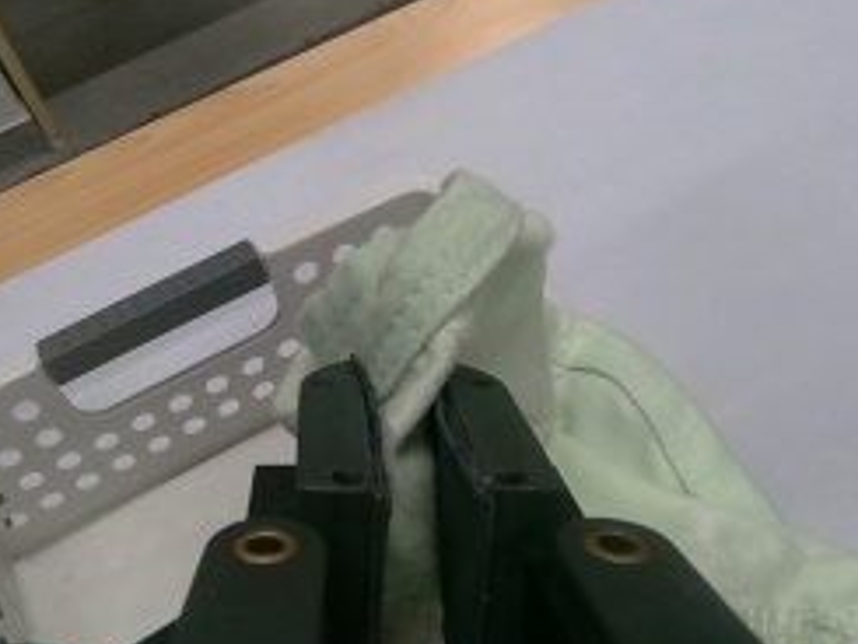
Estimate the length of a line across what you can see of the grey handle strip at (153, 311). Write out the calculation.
Actual span ~ 7.7 cm
Edge pixels: (44, 366), (260, 258)
Apparent span = sqrt((260 - 44)**2 + (366 - 258)**2) = 241 px
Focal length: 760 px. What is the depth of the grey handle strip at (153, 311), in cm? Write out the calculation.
Depth = focal length * actual span / apparent span = 760 * 7.7 / 241 = 24.3 cm
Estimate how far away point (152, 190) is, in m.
0.424
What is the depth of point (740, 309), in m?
0.301
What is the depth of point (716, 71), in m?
0.375
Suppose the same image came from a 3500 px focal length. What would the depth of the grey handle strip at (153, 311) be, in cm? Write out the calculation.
Depth = focal length * actual span / apparent span = 3500 * 7.7 / 241 = 111.8 cm
